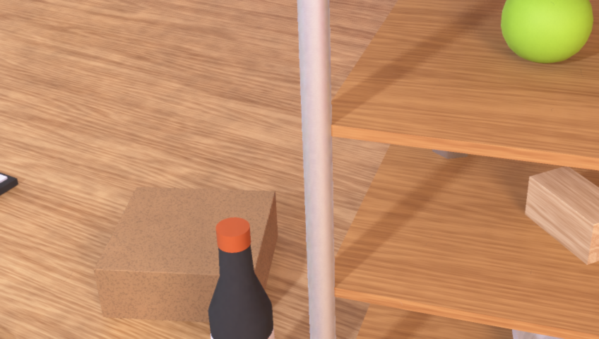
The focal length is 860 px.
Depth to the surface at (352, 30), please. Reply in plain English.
About 175.1 centimetres.
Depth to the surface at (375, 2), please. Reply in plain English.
About 188.6 centimetres.
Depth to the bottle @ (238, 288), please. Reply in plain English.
About 77.4 centimetres.
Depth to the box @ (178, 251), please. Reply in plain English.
About 100.3 centimetres.
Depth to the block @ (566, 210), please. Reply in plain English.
About 63.7 centimetres.
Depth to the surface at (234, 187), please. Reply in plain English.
About 125.3 centimetres.
